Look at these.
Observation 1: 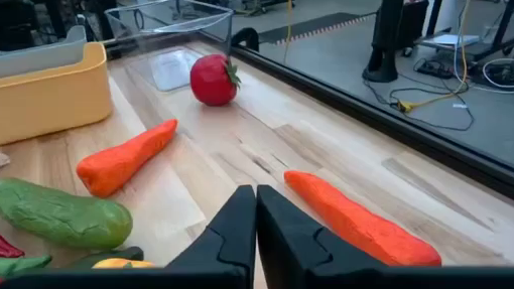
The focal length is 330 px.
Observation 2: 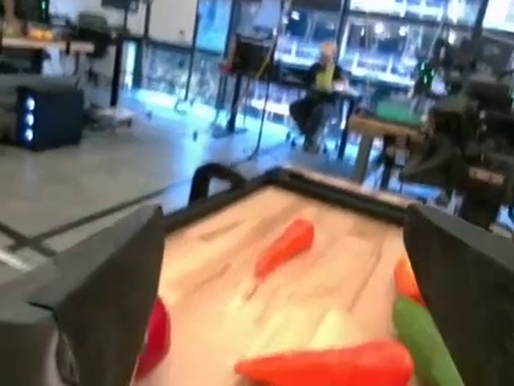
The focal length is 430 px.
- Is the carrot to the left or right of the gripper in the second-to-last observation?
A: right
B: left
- B
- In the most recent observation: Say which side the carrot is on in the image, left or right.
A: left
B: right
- B
